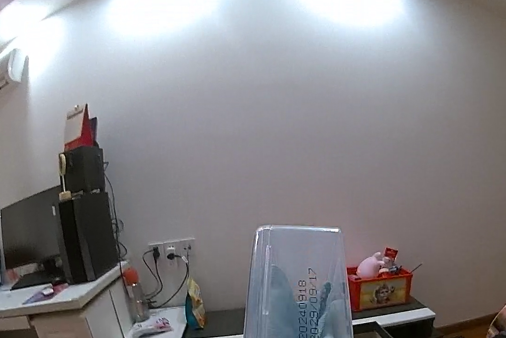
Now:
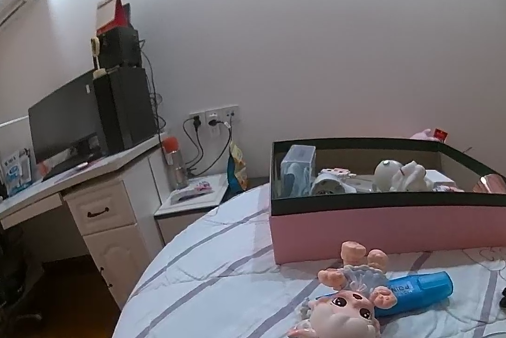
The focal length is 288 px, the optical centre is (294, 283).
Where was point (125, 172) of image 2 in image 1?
[88, 309]
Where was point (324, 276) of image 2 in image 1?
out of view
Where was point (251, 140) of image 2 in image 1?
[207, 272]
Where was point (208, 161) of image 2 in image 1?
[167, 294]
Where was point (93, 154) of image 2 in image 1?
[59, 279]
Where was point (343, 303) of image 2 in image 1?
out of view
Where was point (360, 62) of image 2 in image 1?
[311, 190]
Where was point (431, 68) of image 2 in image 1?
[379, 186]
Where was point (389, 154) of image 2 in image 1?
out of view
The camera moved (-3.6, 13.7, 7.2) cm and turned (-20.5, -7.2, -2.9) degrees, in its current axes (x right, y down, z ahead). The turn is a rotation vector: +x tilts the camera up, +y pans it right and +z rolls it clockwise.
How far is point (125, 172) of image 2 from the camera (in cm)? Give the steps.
In image 1: (88, 309)
Lens distortion: too large to triangulate
Depth by eye ≈ 84.7 cm
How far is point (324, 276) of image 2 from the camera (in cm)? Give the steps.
In image 1: out of view, so can't triangulate
Depth by eye ≈ 16.4 cm
